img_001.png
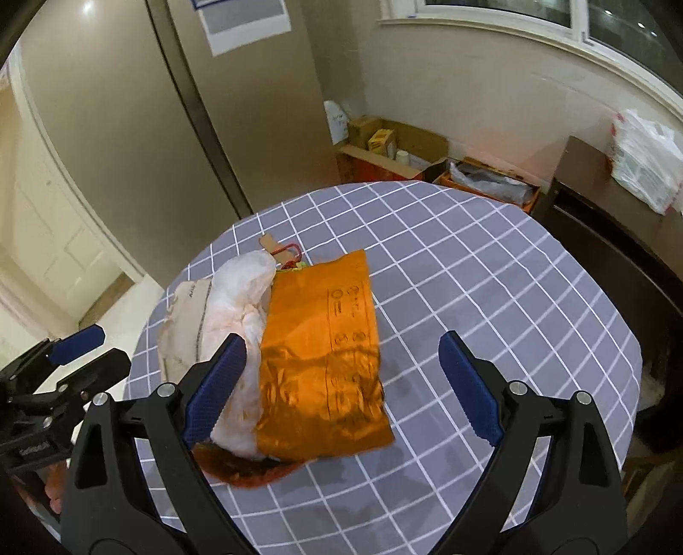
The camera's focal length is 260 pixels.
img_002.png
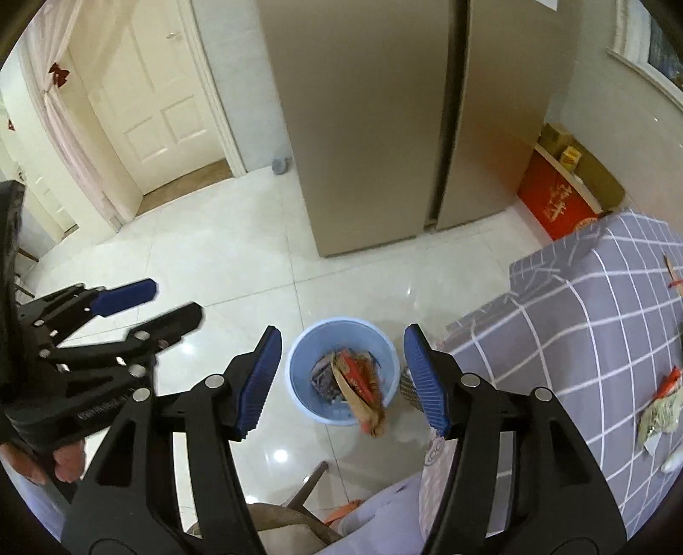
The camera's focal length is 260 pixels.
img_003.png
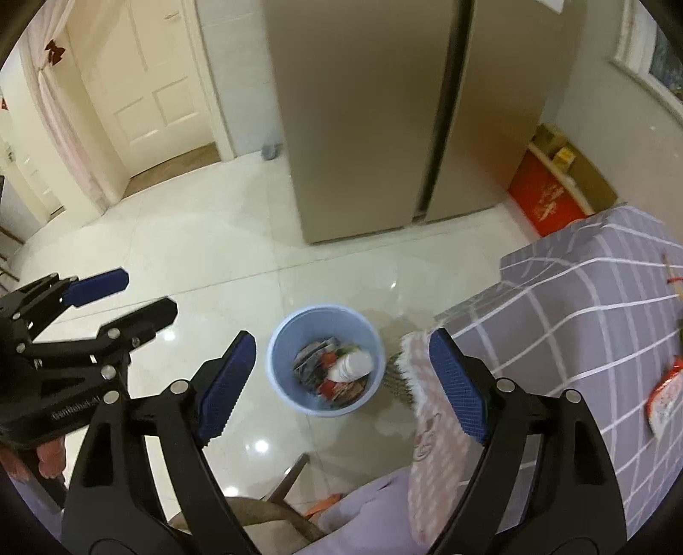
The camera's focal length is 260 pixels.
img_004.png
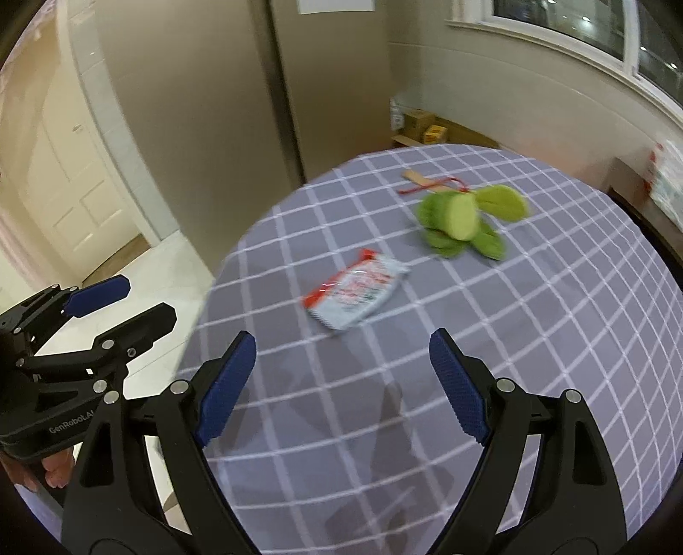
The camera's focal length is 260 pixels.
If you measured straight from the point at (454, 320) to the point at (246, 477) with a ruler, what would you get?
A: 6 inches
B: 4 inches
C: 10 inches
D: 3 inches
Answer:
A
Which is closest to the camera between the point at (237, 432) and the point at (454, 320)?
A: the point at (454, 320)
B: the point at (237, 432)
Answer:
B
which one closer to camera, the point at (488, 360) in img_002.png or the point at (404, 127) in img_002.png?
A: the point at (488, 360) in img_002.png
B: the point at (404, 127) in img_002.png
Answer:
A
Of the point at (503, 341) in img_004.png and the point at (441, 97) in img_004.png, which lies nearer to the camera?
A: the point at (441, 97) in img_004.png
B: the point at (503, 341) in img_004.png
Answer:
B
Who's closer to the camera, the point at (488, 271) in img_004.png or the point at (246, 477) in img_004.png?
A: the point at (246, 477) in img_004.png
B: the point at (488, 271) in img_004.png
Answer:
A
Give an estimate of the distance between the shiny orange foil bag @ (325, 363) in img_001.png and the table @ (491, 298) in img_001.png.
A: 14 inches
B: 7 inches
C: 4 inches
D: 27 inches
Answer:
B
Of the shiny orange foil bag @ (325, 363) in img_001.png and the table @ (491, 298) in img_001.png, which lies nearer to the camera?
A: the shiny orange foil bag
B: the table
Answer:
A
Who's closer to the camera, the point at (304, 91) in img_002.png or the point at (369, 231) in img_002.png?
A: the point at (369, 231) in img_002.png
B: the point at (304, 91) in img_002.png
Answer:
B
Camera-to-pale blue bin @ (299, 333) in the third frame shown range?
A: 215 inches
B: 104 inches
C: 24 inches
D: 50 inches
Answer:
C
